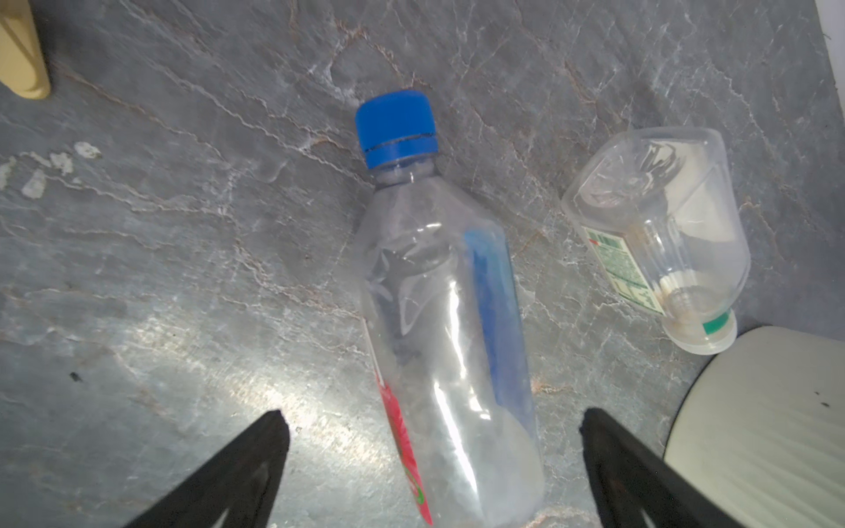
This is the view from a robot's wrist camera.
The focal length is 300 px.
Operator: Numbering them 1 and 2 from the right in this photo, which gets number 1, the green-white label at (x=611, y=250) or the bottle at (x=435, y=277)?
Robot: The green-white label.
Operator: With view-space z negative in front of the camera, would the bottle at (x=435, y=277) or the green-white label at (x=611, y=250) have a z of greater magnitude? Answer the green-white label at (x=611, y=250) or the bottle at (x=435, y=277).
Robot: The green-white label.
Operator: Lowering the maximum range of a depth filter until one of the bottle at (x=435, y=277) or the green-white label at (x=611, y=250) is dropped, which goes first?
Robot: The green-white label.
Operator: Splitting the image with a vertical line between the red label at (x=391, y=404) and the green-white label at (x=611, y=250), is the green-white label at (x=611, y=250) in the left or right part?
Robot: Right.
Operator: If you scatter-plot the objects' pixel coordinates on matplotlib's default y-up axes without inverting them, which of the bottle at (x=435, y=277) or the red label at (x=391, y=404) is plotted higher?
Robot: The red label.
